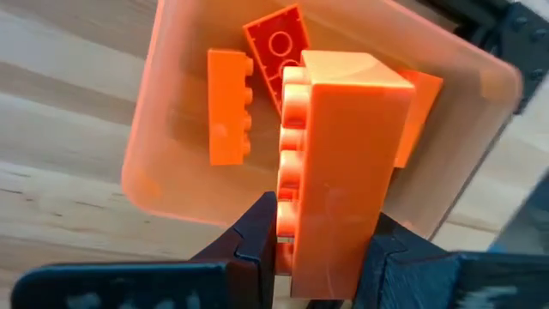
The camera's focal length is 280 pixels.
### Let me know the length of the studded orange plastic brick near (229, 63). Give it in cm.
6.4

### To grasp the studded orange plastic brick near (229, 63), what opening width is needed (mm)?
19

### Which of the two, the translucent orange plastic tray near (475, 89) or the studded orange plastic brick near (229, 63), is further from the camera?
translucent orange plastic tray

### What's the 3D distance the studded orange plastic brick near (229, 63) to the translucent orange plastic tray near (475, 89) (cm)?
15.3

